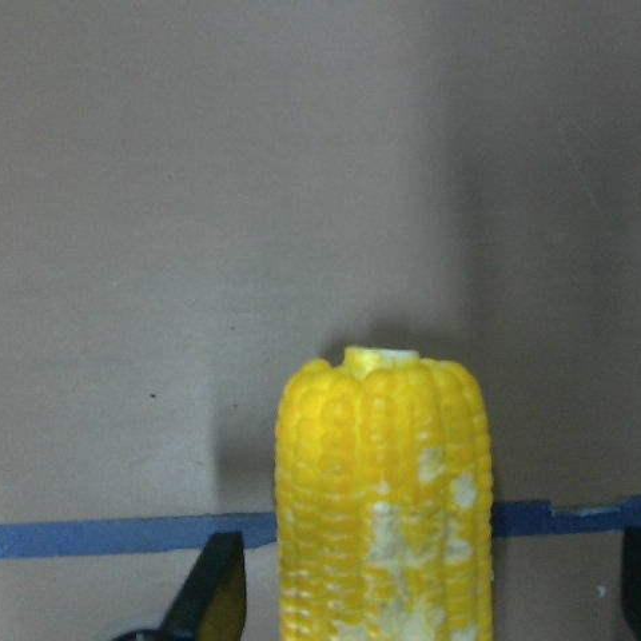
delta to the corn at [383, 464] (gripper frame)	left 0.4 inches, up 1.3 inches and back 1.2 inches
